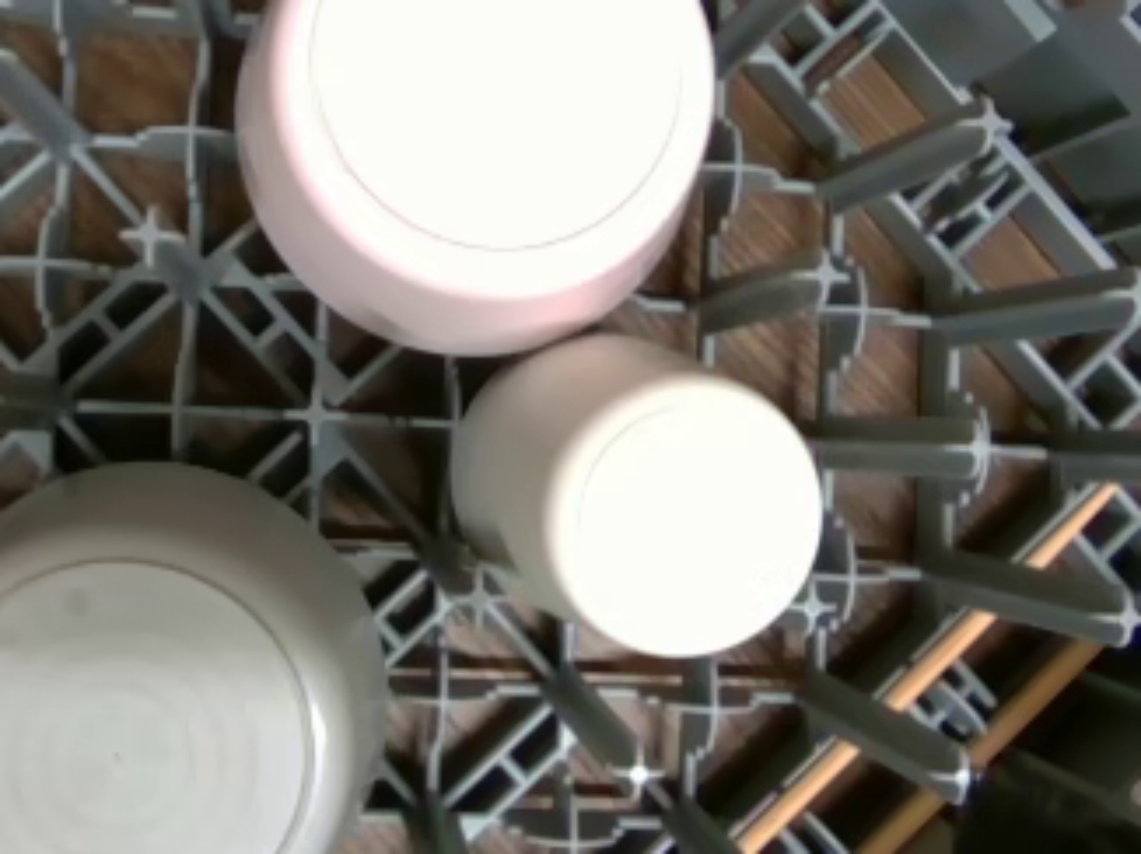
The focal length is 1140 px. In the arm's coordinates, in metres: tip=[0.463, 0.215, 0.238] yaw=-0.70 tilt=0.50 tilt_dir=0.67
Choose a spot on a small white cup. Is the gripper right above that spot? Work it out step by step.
Small white cup: pixel (635, 474)
Going straight down, the gripper lands at: (330, 576)
Offset right in the image ≈ 0.058 m
Offset up in the image ≈ 0.026 m
Image right, in the arm's axes = (cos(yaw), sin(yaw)) = (cos(-0.70), sin(-0.70)) = (0.765, -0.644)
Image up, in the arm's axes = (-sin(yaw), cos(yaw)) = (0.644, 0.765)
Move = offset right · image right + offset up · image up = 0.058 · (0.765, -0.644) + 0.026 · (0.644, 0.765) = (0.061, -0.017) m
New position = tip + move = (0.463, 0.215) + (0.061, -0.017) = (0.524, 0.198) m
Distance to move = √(0.061² + (-0.017)²) = 0.063 m
Lined up (within 0.02 m)? 0.063 ≥ 0.02, so no
